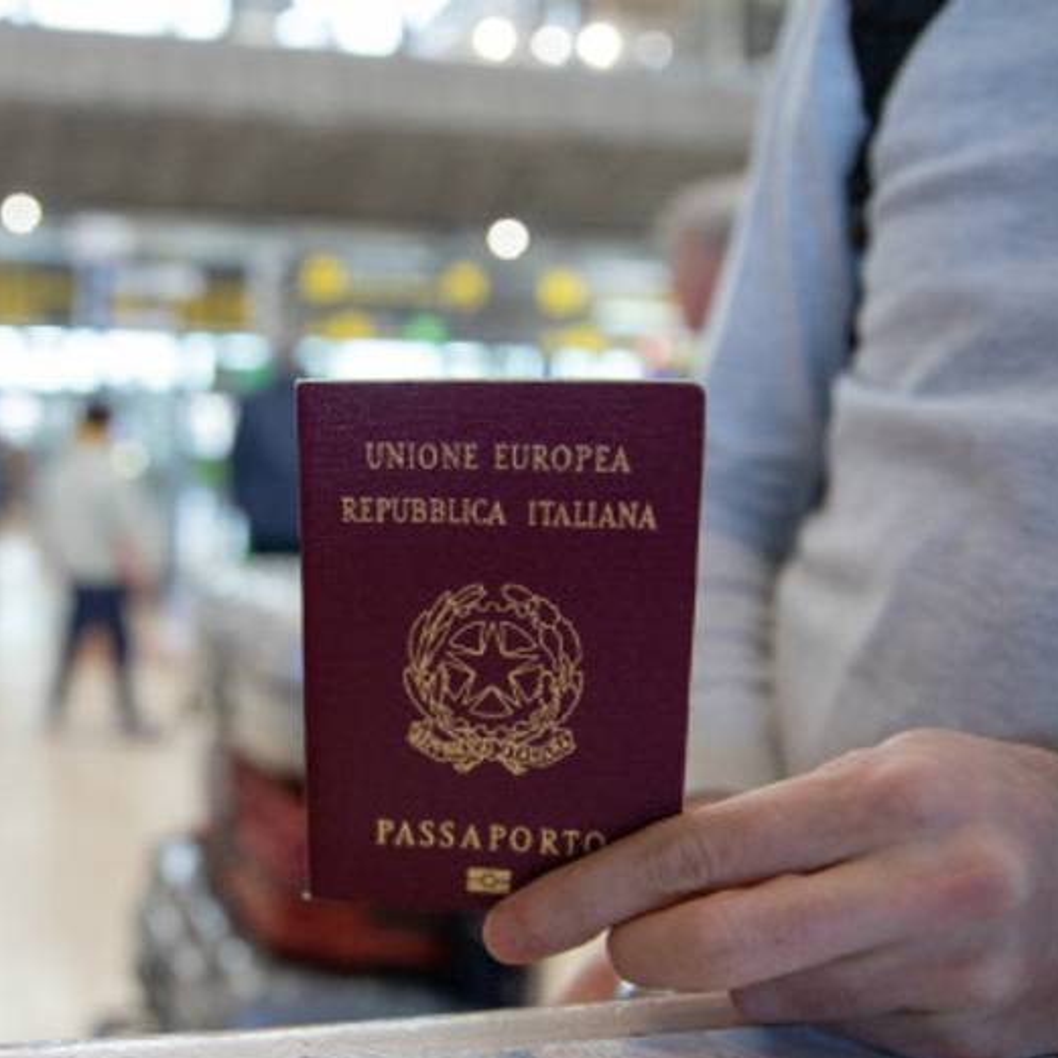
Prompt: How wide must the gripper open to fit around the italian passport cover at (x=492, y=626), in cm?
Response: Roughly 8.7 centimetres.

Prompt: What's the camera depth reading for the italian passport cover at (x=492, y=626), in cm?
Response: Roughly 52.5 centimetres.

